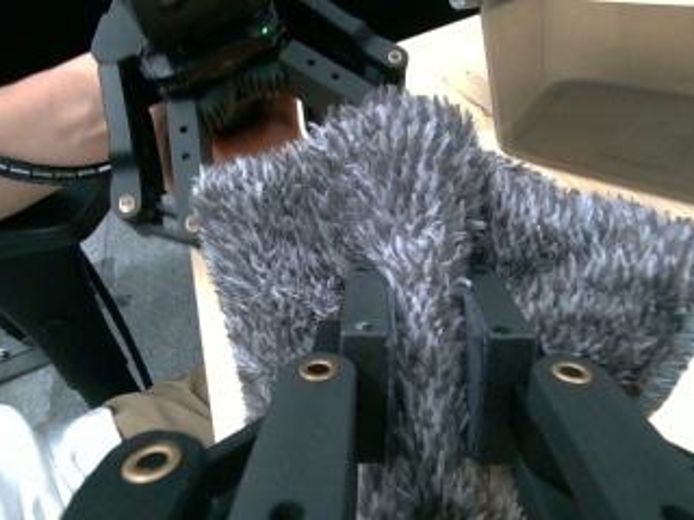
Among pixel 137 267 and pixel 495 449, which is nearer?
pixel 495 449

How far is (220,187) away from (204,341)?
21.4 centimetres

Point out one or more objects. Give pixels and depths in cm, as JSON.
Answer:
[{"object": "grey fuzzy cloth", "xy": [432, 206], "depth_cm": 8.5}]

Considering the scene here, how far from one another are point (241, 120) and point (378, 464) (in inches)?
6.17

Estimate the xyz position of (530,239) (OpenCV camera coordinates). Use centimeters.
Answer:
(3.6, -0.4, 9.1)

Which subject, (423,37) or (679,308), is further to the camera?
(423,37)

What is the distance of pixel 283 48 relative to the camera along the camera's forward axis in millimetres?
172

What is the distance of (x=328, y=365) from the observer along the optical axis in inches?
2.73

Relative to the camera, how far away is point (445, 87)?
43.8 cm

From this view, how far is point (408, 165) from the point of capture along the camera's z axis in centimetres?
8.7

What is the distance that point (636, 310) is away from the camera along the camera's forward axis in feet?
0.29

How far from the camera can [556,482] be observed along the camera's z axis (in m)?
0.06

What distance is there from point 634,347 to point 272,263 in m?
0.07

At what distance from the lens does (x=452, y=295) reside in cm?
8.3

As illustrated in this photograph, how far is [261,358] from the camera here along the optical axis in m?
0.10

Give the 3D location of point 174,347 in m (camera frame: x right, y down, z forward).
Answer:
(-0.429, 0.219, 1.197)

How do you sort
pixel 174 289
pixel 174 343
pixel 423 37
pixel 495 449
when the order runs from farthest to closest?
pixel 174 289 > pixel 174 343 > pixel 423 37 > pixel 495 449

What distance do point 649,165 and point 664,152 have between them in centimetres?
1.8
